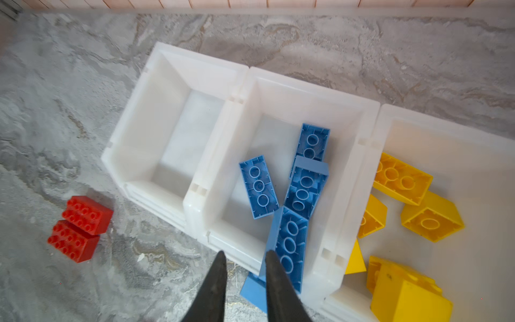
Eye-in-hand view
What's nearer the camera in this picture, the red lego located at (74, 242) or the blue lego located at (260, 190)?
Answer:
the blue lego
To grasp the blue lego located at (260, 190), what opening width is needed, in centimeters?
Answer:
approx. 3.1 cm
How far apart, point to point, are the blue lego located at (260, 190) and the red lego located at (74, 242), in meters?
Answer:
approx. 0.274 m
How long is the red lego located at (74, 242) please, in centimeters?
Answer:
approx. 6.8 cm
